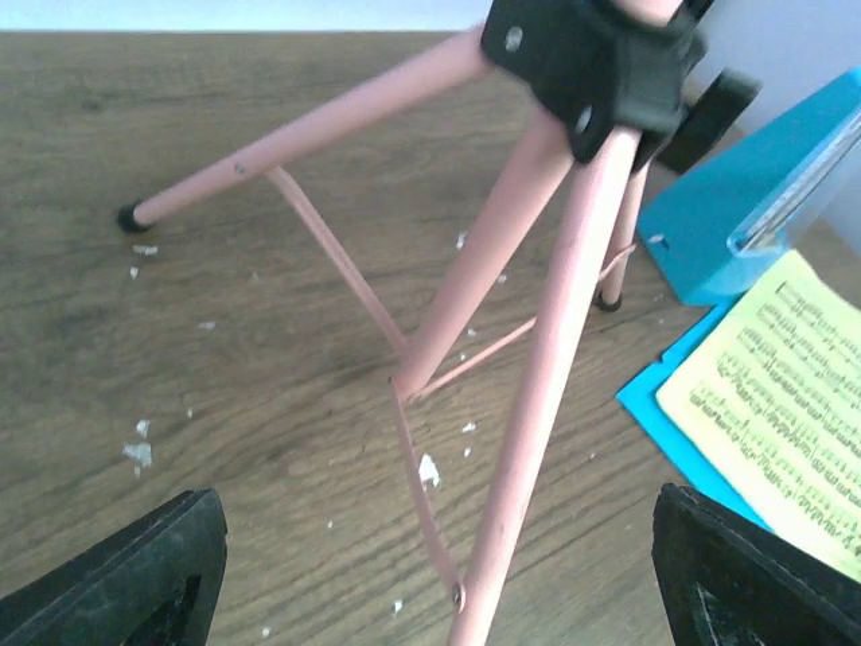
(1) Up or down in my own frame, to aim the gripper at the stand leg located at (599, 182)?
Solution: Up.
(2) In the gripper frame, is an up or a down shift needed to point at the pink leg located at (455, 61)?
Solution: Up.
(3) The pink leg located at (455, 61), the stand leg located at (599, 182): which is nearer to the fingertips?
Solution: The stand leg.
